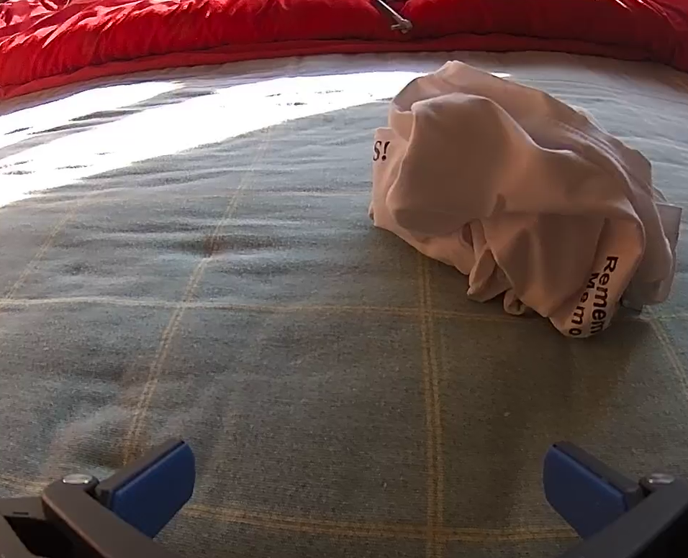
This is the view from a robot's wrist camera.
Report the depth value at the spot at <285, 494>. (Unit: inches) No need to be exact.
9in.

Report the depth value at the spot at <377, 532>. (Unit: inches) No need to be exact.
9in.

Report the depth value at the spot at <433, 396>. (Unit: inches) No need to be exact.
11in.

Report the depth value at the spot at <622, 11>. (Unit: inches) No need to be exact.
32in.

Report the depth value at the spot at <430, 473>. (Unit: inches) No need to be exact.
10in.

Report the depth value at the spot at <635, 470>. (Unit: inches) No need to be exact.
9in.

